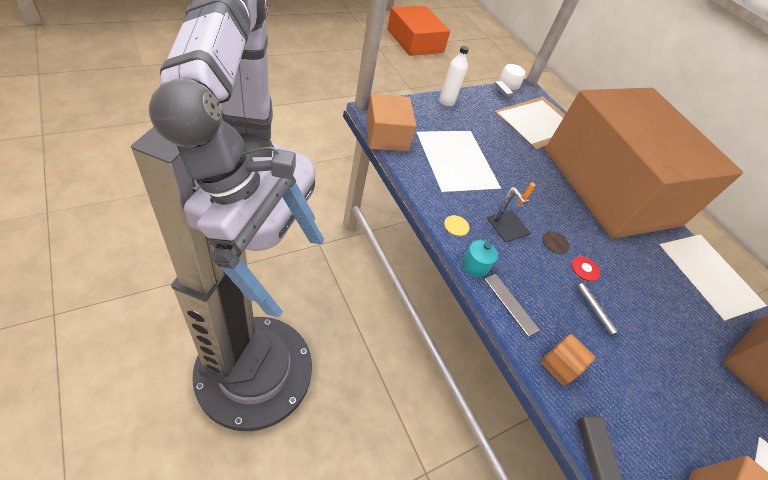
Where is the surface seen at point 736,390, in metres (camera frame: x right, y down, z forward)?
(1.064, 0.454, 1.313)

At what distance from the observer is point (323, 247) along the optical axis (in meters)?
2.323

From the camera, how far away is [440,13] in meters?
4.299

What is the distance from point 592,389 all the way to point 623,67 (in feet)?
10.016

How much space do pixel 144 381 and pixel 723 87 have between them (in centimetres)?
369.1

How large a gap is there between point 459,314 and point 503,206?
879mm

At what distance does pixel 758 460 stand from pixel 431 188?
1233 mm

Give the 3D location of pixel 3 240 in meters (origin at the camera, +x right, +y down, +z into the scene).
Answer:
(-1.769, 0.002, 2.023)

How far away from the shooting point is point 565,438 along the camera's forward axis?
1.132 meters

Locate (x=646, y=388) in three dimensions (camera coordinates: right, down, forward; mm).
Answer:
(761, 431, 1262)

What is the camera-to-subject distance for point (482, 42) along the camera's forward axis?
4083 mm

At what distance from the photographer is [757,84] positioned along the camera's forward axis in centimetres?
266.1

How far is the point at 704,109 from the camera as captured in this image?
9.680 feet

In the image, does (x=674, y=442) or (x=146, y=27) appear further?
(x=146, y=27)

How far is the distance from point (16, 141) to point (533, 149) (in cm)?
271.5

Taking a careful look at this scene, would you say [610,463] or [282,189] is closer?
[282,189]

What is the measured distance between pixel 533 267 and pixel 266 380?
109.8 cm

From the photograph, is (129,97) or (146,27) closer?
(129,97)

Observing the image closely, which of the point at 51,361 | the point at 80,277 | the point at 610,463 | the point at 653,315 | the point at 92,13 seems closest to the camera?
the point at 610,463

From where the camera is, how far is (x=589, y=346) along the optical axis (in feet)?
4.314

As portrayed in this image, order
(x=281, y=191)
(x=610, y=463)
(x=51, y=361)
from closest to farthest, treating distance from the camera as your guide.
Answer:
1. (x=281, y=191)
2. (x=610, y=463)
3. (x=51, y=361)

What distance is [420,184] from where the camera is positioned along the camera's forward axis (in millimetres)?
1615

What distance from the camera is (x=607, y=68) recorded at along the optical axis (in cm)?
349.4
